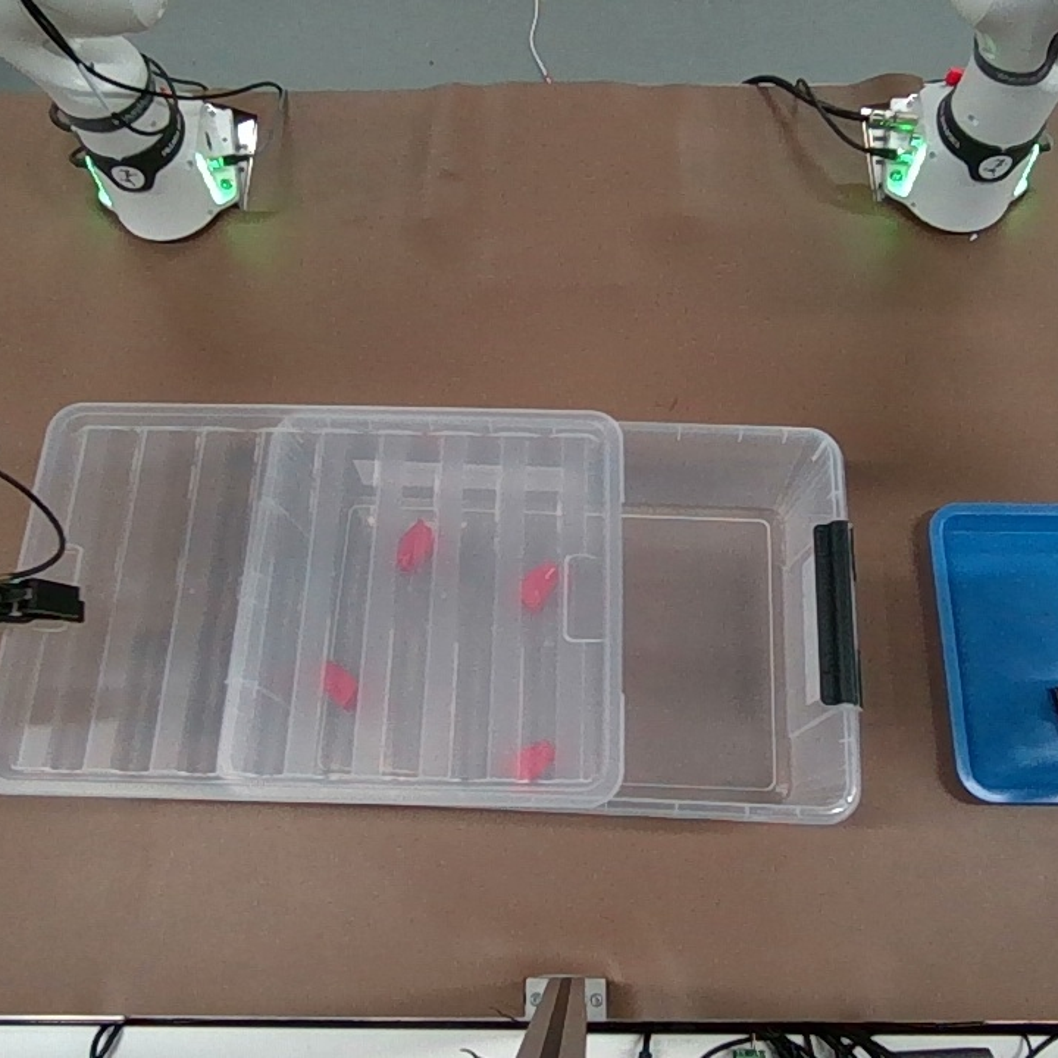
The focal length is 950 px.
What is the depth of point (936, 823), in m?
1.02
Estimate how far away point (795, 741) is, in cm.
104.6
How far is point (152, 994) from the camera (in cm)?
97.8
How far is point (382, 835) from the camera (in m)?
1.03
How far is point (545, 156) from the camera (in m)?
1.33
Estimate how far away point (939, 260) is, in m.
1.27
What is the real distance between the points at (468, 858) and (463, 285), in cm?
72.6
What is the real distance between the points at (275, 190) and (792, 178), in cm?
72.7
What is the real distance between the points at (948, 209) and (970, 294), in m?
0.12
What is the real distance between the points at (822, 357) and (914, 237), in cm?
23.5
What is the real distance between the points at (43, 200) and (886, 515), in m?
1.22
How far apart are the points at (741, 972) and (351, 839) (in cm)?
43.3
